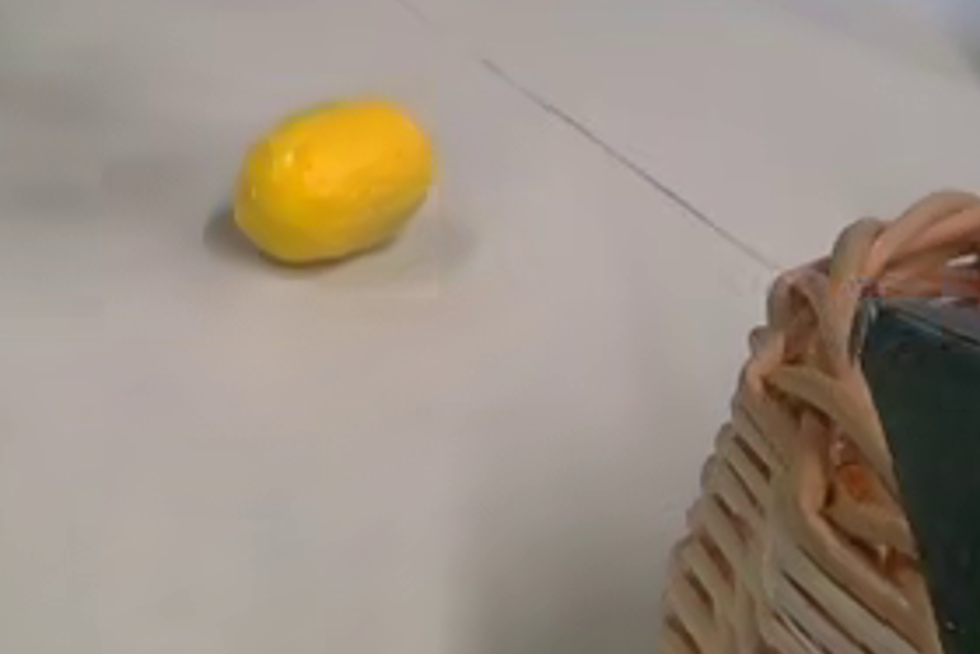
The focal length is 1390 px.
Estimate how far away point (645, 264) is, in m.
0.45
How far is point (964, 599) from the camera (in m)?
0.09
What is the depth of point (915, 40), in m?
0.77
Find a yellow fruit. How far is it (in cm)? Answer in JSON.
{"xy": [337, 180], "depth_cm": 39.3}
